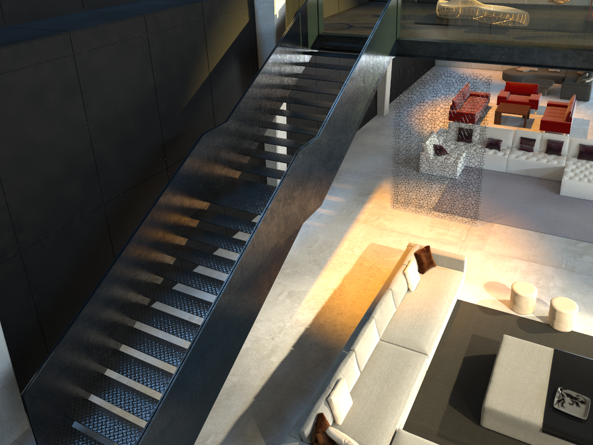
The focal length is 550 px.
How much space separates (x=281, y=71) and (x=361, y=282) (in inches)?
166

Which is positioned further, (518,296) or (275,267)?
(518,296)

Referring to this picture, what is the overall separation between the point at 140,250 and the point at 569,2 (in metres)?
22.4

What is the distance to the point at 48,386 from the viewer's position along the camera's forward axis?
7070 millimetres

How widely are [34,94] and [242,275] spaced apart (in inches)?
137

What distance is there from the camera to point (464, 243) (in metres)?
11.0

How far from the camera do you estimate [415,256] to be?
9.53 metres

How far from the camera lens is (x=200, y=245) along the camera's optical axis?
10.7 metres

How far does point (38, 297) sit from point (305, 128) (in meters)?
5.05

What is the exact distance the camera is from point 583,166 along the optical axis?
1280 cm

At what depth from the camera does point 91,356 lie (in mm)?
7595

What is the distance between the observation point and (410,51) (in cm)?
1047

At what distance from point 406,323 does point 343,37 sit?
593 cm

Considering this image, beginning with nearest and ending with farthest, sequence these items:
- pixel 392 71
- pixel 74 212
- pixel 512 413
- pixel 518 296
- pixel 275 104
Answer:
pixel 512 413 → pixel 74 212 → pixel 518 296 → pixel 275 104 → pixel 392 71

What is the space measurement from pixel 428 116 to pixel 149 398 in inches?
513

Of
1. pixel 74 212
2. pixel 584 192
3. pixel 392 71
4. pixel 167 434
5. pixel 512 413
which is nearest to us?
pixel 167 434

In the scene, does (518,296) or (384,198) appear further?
(384,198)

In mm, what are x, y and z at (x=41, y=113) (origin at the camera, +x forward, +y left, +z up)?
(6934, 3281, 1395)

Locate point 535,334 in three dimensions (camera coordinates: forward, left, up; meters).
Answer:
(8.77, -3.71, -1.71)

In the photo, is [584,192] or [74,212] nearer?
[74,212]

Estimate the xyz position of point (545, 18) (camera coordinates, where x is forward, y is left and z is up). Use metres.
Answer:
(14.80, -7.09, 5.75)

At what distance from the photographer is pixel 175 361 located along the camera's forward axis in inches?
297

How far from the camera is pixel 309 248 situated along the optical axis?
1113cm
